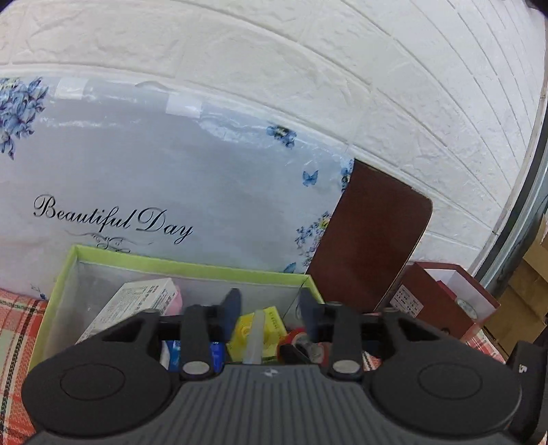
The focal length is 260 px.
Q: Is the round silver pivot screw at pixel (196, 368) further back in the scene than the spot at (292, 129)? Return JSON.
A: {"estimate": false}
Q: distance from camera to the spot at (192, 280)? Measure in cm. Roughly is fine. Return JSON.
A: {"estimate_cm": 27}
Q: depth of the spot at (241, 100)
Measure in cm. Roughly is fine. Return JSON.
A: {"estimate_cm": 22}
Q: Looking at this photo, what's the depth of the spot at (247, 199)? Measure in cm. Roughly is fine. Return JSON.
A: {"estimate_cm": 25}
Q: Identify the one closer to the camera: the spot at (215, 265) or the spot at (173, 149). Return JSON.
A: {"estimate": "spot at (173, 149)"}
